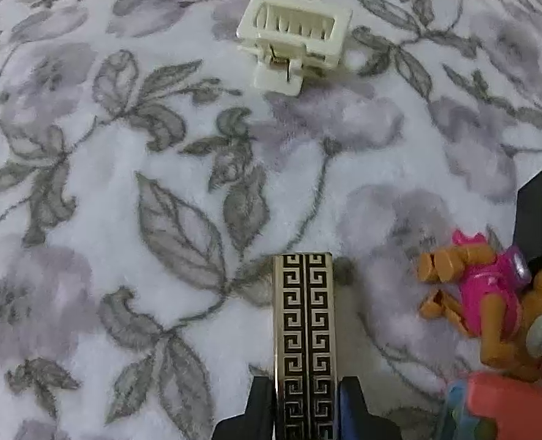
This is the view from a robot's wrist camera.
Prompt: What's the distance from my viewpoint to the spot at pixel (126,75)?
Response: about 7.0 inches

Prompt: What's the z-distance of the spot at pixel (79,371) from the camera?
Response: about 4.7 inches

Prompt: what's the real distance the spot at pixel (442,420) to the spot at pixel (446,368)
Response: about 0.9 inches

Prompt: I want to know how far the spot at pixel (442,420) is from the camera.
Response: about 4.4 inches

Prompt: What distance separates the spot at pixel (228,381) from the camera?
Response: about 4.8 inches

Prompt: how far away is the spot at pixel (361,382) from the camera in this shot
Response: about 4.9 inches

